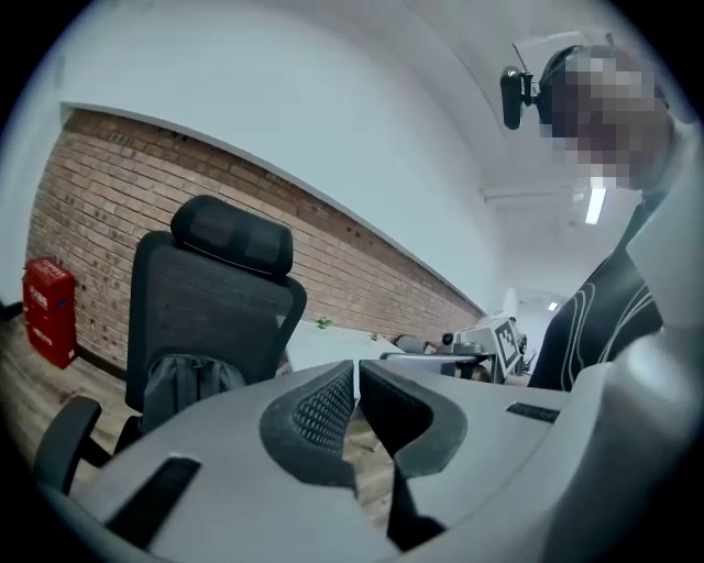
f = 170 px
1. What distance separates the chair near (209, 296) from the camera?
The camera is 37.5 centimetres from the chair near (209, 296).
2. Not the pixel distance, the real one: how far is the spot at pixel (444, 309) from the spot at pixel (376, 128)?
Roughly 191.0 centimetres.
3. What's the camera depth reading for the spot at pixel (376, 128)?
Approximately 82.9 centimetres.
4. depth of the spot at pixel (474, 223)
The camera is 165.2 centimetres from the spot at pixel (474, 223).
